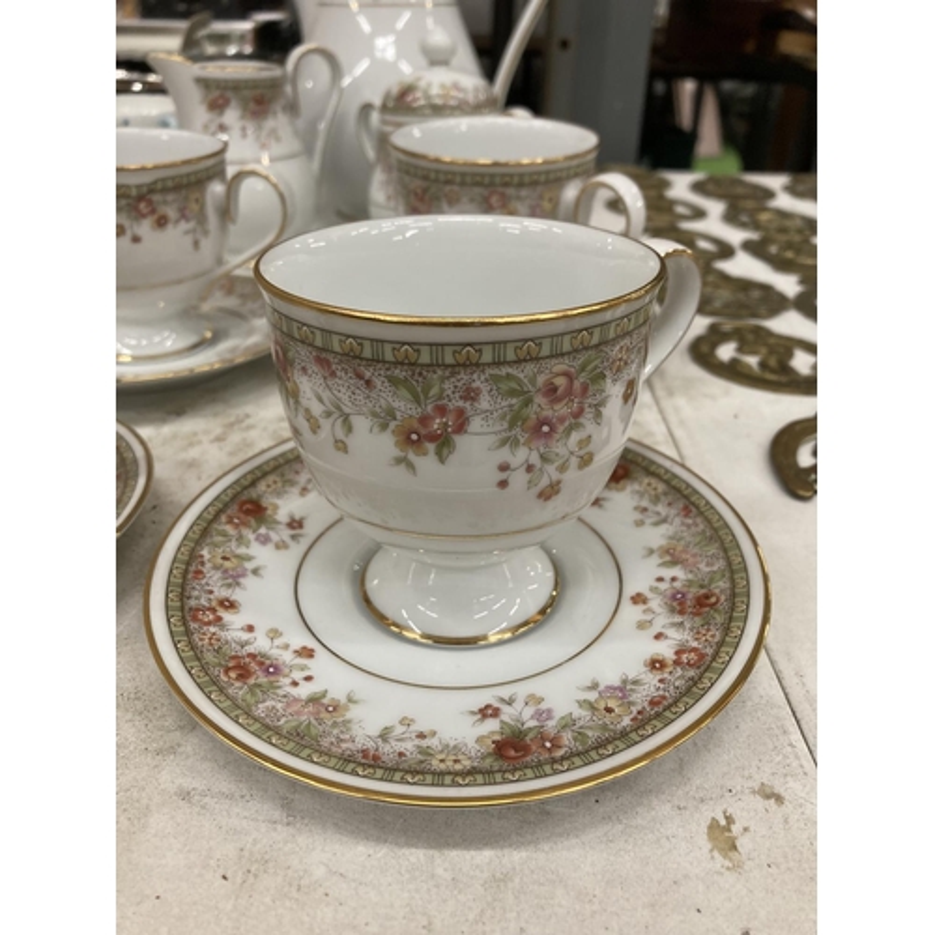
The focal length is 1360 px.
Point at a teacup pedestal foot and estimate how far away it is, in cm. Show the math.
Position in the image: (459, 593)
Endpoints: (361, 593), (558, 593)
Span in pixels = 558 − 361 = 197 px
Real span ≈ 4.7 cm
Depth = focal length × real span ÷ span in pixels = 1360 × 4.7 ÷ 197 = 32.4 cm
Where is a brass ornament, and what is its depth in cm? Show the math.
Position in the image: (762, 359)
Endpoints: (694, 341), (816, 374)
Span in pixels = √((816 − 694)² + (374 − 341)²) = 126 px
Real span ≈ 4.3 cm
Depth = focal length × real span ÷ span in pixels = 1360 × 4.3 ÷ 126 = 46.4 cm
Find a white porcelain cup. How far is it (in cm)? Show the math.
Position in the image: (468, 395)
Endpoints: (397, 631), (520, 219)
Span in pixels = √((520 − 397)² + (631 − 219)²) = 430 px
Real span ≈ 9.7 cm
Depth = focal length × real span ÷ span in pixels = 1360 × 9.7 ÷ 430 = 30.7 cm
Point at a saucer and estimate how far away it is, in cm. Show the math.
Position in the image: (453, 704)
Endpoints: (150, 642), (762, 642)
Span in pixels = 762 − 150 = 612 px
Real span ≈ 14.1 cm
Depth = focal length × real span ÷ span in pixels = 1360 × 14.1 ÷ 612 = 31.3 cm
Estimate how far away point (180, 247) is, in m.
0.42
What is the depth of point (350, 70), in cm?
51.3
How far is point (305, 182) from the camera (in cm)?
50.1
